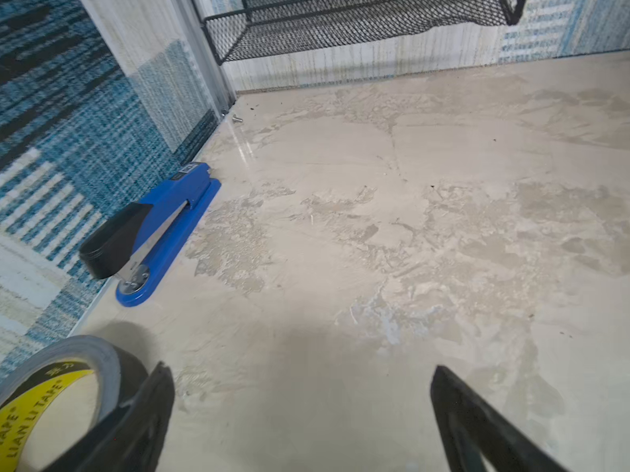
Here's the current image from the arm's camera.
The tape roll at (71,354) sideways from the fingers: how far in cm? 15.5 cm to the left.
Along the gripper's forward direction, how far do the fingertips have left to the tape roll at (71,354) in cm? 6.6 cm.
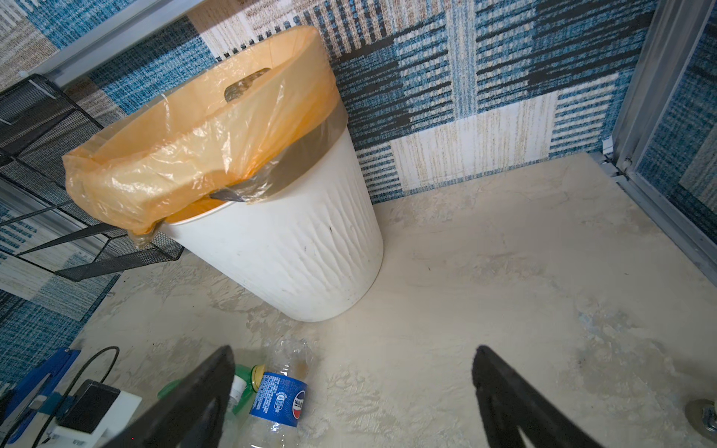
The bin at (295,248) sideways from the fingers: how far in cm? 6.0 cm to the left.
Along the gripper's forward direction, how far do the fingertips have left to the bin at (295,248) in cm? 16.7 cm.
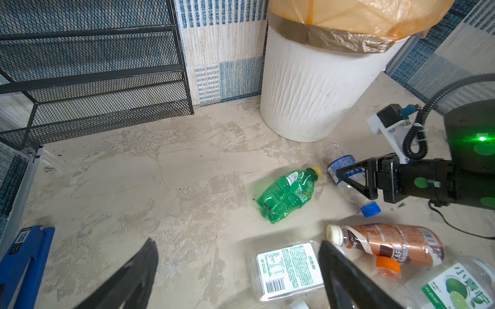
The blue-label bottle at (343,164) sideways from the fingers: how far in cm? 22.5 cm to the right.
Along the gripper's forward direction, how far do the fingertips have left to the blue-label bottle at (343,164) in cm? 24.6 cm.
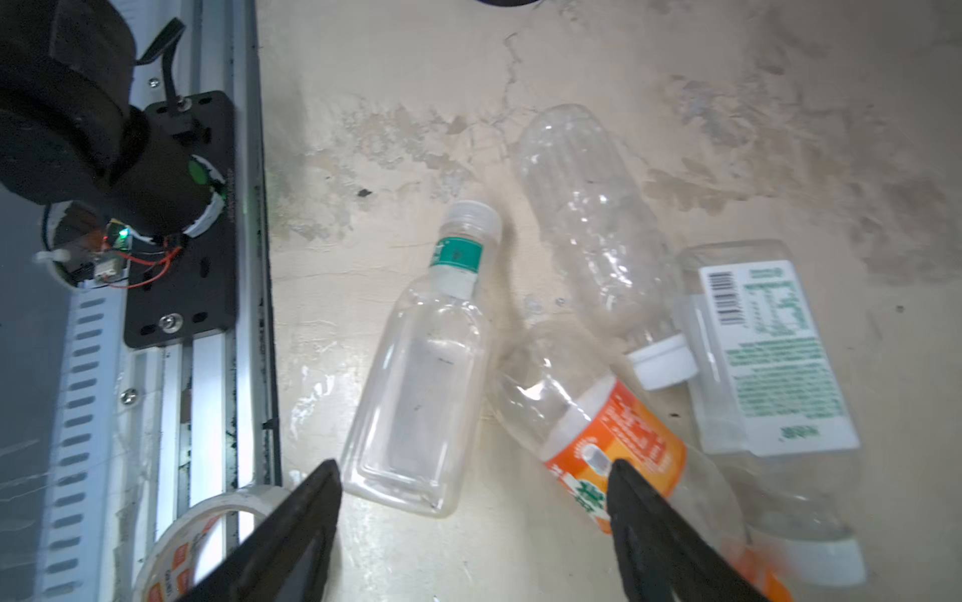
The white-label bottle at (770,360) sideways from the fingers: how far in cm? 15.5 cm to the right.
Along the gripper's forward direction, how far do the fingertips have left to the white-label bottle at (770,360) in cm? 8.0 cm.
